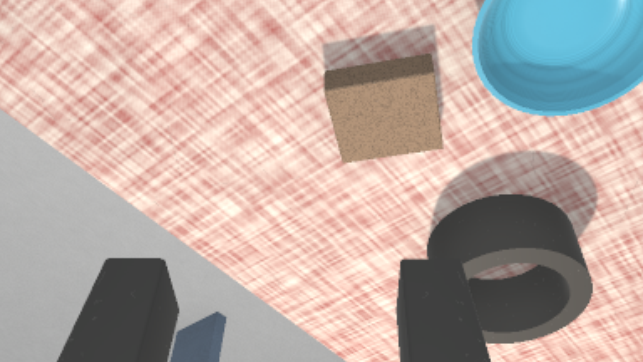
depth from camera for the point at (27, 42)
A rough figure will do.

About 35 centimetres.

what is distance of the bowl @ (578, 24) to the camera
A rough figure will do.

I'd say 33 centimetres.

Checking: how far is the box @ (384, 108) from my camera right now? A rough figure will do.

The depth is 35 centimetres.

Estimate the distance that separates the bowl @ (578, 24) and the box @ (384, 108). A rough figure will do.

Looks like 11 centimetres.

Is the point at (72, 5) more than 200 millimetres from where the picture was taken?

yes

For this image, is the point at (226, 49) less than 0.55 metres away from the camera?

yes

